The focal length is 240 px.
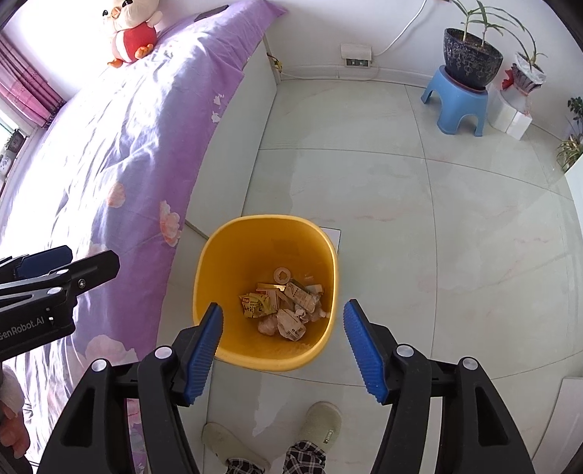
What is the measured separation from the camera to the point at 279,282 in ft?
1.78

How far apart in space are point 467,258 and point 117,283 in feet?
2.95

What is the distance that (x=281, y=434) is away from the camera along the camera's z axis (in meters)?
0.53

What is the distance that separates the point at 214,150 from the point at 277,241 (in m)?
0.35

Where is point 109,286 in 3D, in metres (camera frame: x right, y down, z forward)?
(-0.269, 0.072, 0.269)

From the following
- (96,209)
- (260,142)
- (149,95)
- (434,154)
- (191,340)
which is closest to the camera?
(191,340)

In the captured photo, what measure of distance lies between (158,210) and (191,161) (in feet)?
0.41

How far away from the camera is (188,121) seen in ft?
1.31

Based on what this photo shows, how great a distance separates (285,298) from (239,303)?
0.323 feet

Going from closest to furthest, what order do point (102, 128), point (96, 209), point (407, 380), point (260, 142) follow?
point (407, 380) < point (96, 209) < point (102, 128) < point (260, 142)

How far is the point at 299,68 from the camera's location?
39.09 inches

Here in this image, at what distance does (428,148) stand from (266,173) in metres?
0.65

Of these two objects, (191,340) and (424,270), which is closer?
(191,340)

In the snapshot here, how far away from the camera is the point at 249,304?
1.542 feet

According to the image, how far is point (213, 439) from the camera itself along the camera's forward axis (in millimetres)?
505

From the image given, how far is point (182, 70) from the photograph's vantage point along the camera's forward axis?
401mm

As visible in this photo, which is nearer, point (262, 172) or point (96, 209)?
point (96, 209)

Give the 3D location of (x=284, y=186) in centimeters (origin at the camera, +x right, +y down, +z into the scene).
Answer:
(-2.5, -17.7, 82.1)

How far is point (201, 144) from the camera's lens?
0.44 metres

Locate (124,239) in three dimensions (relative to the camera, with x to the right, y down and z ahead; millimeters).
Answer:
(-259, 1, 302)

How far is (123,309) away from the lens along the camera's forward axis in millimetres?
279

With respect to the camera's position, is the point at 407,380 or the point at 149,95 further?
the point at 149,95

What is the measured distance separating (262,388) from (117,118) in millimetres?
854
